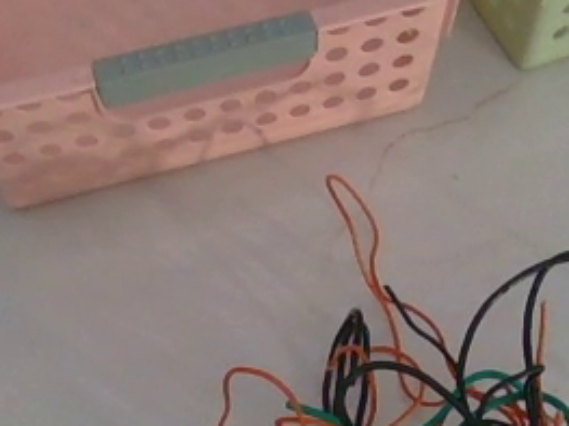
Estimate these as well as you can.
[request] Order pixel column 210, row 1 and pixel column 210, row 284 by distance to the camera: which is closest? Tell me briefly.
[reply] Pixel column 210, row 284, it seems.
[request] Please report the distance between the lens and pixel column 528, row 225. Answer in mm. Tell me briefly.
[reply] Close to 360 mm.
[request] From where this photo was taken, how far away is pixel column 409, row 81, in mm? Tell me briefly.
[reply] 369 mm.
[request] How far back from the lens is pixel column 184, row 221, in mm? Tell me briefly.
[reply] Approximately 366 mm.
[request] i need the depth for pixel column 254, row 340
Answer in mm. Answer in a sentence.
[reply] That's 336 mm.
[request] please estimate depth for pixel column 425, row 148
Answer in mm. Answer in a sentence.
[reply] It's 382 mm away.
